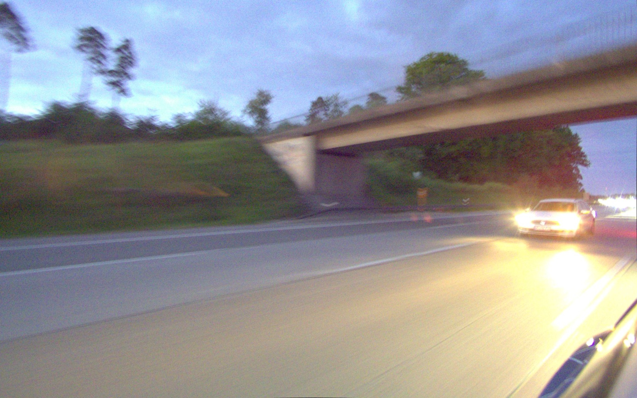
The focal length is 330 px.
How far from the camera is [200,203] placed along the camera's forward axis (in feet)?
64.7

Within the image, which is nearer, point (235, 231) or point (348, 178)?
point (235, 231)

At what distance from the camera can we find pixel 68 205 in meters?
15.2

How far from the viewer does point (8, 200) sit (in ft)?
45.3

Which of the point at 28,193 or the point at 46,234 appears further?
the point at 28,193

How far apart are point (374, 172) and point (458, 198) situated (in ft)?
45.7

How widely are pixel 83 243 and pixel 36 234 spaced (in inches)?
134

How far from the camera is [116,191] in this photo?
55.6ft

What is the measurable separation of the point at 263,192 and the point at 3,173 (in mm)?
12801

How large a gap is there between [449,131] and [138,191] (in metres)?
17.3

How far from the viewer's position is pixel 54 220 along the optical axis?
14273mm

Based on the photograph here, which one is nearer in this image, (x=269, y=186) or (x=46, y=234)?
(x=46, y=234)

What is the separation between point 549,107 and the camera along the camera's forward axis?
13650 mm

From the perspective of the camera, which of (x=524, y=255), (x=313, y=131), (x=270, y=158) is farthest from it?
(x=270, y=158)

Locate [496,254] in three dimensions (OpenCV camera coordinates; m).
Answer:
(4.64, 1.46, 8.37)

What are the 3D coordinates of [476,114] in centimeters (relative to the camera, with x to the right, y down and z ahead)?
(786, -375, 1596)

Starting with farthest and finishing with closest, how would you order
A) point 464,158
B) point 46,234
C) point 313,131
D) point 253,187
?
1. point 464,158
2. point 313,131
3. point 253,187
4. point 46,234

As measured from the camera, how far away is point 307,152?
23.7 metres

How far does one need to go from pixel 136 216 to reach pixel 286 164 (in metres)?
11.9

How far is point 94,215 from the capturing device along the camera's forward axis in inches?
602

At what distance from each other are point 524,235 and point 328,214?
12213mm

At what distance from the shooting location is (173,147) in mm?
26530

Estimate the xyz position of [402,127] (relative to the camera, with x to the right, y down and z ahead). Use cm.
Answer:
(511, -377, 1900)
